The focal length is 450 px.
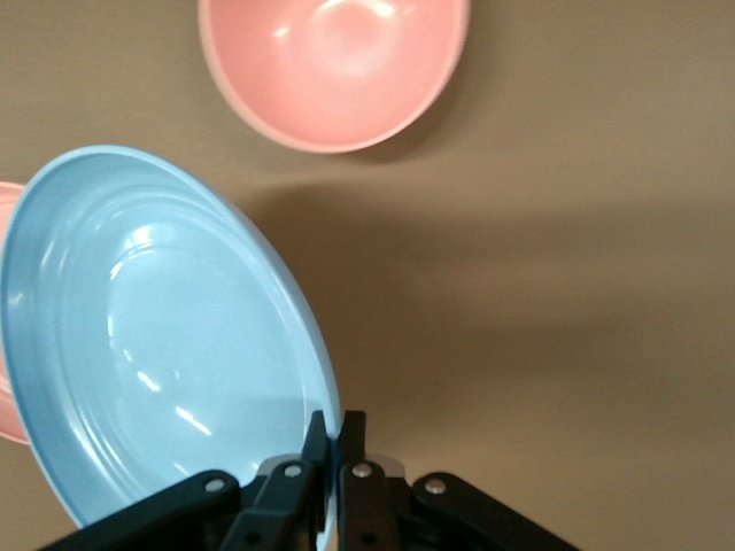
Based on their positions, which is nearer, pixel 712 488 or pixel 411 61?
pixel 411 61

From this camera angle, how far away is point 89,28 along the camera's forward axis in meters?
0.290

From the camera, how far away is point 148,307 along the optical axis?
204 millimetres

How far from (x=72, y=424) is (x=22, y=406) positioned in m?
0.023

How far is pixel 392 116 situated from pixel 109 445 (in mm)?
224

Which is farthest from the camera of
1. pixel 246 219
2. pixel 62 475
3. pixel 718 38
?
pixel 718 38

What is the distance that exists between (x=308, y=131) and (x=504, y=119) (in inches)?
4.75

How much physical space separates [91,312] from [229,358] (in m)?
0.079

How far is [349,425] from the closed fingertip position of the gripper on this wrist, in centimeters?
2.2

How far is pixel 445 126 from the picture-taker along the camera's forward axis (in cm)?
27.8

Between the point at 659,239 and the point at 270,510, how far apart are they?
28.4 cm

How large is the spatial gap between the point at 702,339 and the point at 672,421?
0.203 ft

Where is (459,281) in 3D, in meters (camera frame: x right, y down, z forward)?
(0.060, 0.003, 0.299)

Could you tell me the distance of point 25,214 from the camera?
7.25 inches

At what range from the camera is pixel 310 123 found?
26.0 centimetres

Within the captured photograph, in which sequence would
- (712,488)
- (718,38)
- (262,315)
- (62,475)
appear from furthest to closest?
(712,488), (718,38), (62,475), (262,315)

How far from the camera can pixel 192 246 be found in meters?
0.185

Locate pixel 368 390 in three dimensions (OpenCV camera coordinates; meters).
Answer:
(-0.002, 0.083, 0.324)

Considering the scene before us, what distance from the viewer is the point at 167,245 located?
0.621 ft

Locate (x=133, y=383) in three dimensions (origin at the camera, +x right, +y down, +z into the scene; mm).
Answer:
(-117, 53, 218)

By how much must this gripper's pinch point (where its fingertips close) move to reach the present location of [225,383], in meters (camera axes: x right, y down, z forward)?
(-0.053, -0.013, 0.032)

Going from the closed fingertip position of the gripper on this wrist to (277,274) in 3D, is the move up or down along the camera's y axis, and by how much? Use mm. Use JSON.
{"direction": "up", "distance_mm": 61}

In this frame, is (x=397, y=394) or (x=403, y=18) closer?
(x=403, y=18)

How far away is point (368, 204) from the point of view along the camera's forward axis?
294mm

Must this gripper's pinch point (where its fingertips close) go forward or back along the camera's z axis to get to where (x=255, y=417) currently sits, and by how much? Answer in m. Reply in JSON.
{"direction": "forward", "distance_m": 0.027}

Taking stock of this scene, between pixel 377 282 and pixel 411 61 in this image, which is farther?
pixel 377 282

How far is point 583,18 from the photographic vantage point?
257mm
